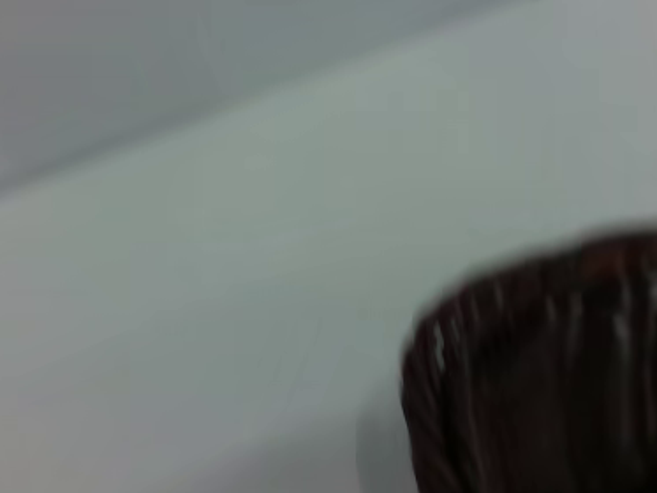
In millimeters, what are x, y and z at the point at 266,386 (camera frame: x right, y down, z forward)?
(-27, 61, 475)

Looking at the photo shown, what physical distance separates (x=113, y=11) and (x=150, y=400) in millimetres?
179

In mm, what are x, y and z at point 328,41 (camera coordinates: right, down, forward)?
(0, -109, 565)

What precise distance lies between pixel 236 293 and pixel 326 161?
0.092 meters

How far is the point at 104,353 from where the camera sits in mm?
494

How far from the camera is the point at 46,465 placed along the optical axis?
460 millimetres

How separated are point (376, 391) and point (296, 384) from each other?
35 mm

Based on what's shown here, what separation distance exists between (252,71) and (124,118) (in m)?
0.072

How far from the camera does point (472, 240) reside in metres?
0.512

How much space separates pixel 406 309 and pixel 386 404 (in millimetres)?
49

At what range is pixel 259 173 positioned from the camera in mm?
554

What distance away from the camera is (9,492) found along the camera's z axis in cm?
45.3

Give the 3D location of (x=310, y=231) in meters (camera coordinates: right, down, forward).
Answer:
(-0.009, -0.007, 0.526)

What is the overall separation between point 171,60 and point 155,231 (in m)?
0.087

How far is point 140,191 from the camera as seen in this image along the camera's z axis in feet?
1.823

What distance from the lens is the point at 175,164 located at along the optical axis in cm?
56.4

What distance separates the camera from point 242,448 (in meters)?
0.457

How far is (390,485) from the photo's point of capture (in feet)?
1.454
